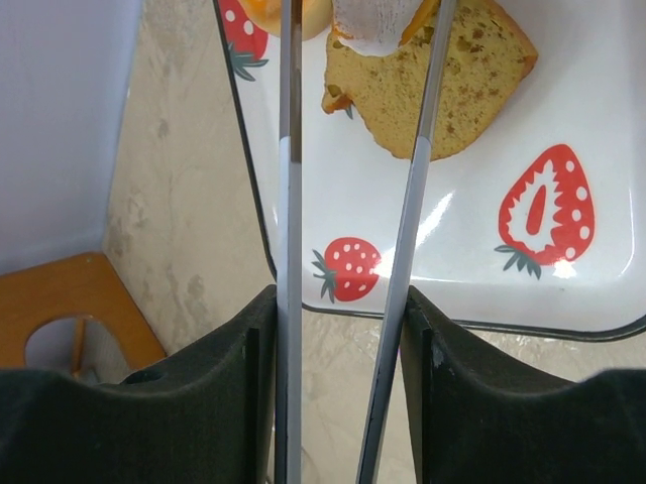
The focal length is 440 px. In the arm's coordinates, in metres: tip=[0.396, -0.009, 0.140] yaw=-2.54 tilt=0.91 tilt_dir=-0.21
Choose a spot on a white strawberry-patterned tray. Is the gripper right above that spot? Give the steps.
White strawberry-patterned tray: at (556, 249)
Where the gripper would land: (491, 229)
Gap right in the image: about 0.035 m
Gap up in the image: about -0.006 m
Image right, in the arm's axes = (cos(yaw), sin(yaw)) = (cos(-2.54), sin(-2.54)) = (-0.824, -0.566)
Image up, in the arm's axes = (-sin(yaw), cos(yaw)) = (0.566, -0.824)
Move = gap right * image right + gap up * image up = 0.035 * (-0.824, -0.566) + (-0.006) * (0.566, -0.824) = (-0.032, -0.015) m
Goal = tip + move = (0.396, -0.009) + (-0.032, -0.015) = (0.364, -0.024) m
Length of the move = sqrt((-0.032)^2 + (-0.015)^2) = 0.035 m
Lined up (within 0.02 m)? 0.035 >= 0.02, so no
